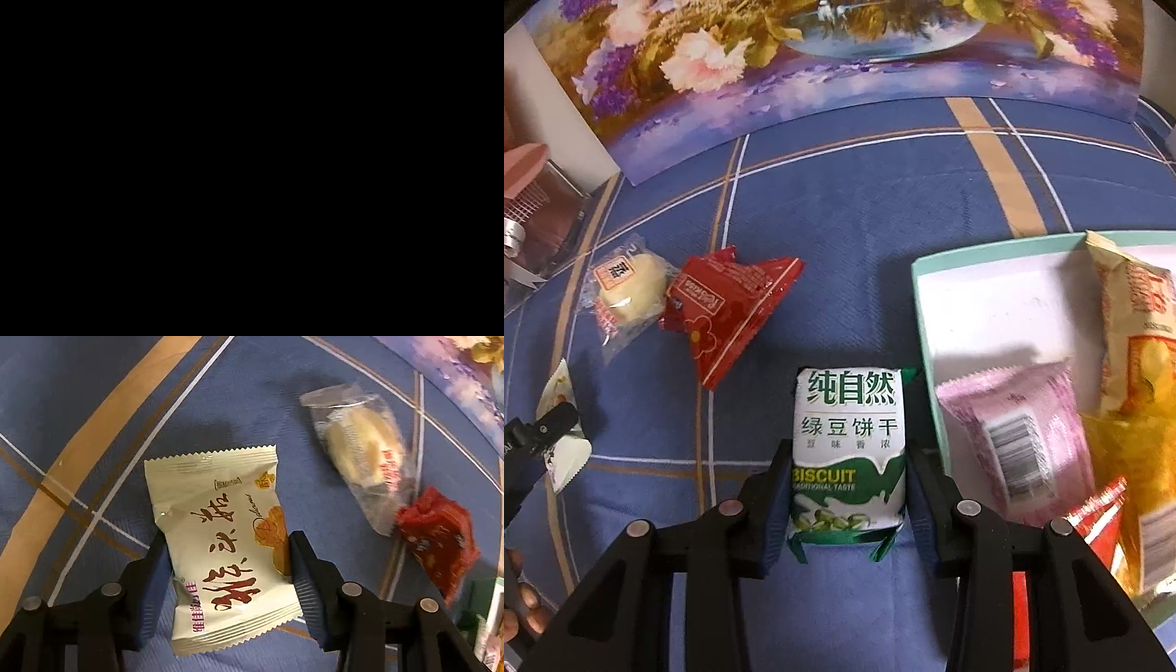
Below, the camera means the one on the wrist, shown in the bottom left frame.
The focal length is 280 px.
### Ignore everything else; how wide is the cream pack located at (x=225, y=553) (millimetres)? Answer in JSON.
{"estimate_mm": 50}

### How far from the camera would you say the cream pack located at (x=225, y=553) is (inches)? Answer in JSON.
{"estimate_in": 4.3}

